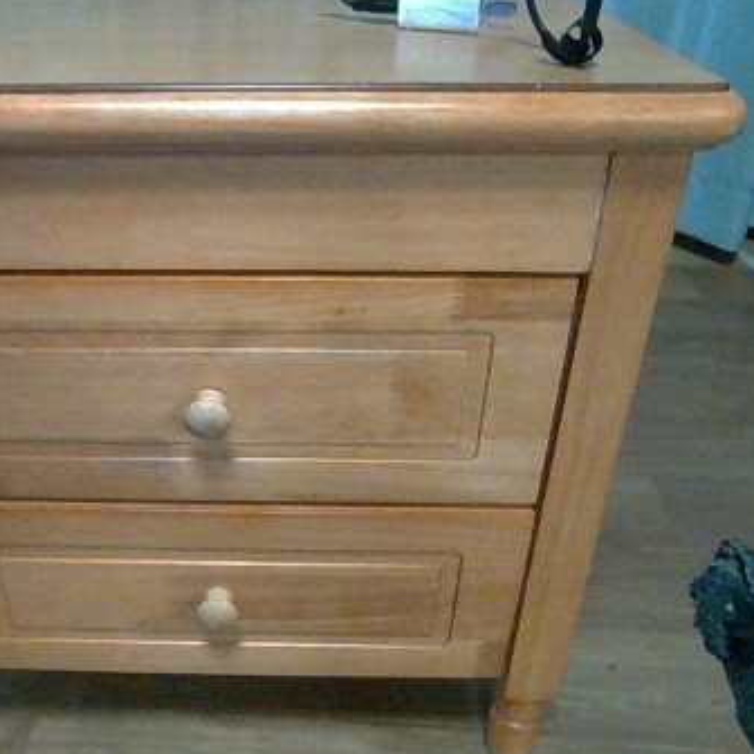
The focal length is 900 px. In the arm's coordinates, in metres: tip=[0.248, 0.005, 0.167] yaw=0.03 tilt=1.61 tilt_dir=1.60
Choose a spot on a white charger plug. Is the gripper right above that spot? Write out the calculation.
White charger plug: pixel (447, 7)
Spot straight below the gripper: below the picture
Offset right in the picture ~ 0.099 m
Offset up in the picture ~ 0.428 m
Picture right, in the arm's axes = (cos(yaw), sin(yaw)) = (cos(0.03), sin(0.03)) = (1.000, 0.030)
Picture up, in the arm's axes = (-sin(yaw), cos(yaw)) = (-0.030, 1.000)
Move = offset right * picture right + offset up * picture up = 0.099 * (1.000, 0.030) + 0.428 * (-0.030, 1.000) = (0.086, 0.431) m
New position = tip + move = (0.248, 0.005) + (0.086, 0.431) = (0.334, 0.436) m
Distance to move = sqrt(0.086**2 + 0.431**2) = 0.439 m
Lined up (within 0.02 m)? 0.439 >= 0.02, so no
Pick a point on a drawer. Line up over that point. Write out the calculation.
Drawer: pixel (212, 387)
Spot straight below the gripper: below the picture
Offset right in the picture ~ -0.031 m
Offset up in the picture ~ 0.333 m
Picture right, in the arm's axes = (cos(yaw), sin(yaw)) = (cos(0.03), sin(0.03)) = (1.000, 0.030)
Picture up, in the arm's axes = (-sin(yaw), cos(yaw)) = (-0.030, 1.000)
Move = offset right * picture right + offset up * picture up = -0.031 * (1.000, 0.030) + 0.333 * (-0.030, 1.000) = (-0.041, 0.332) m
New position = tip + move = (0.248, 0.005) + (-0.041, 0.332) = (0.207, 0.337) m
Distance to move = sqrt((-0.041)**2 + 0.332**2) = 0.335 m
Lined up already (within 0.02 m)? 0.335 >= 0.02, so no
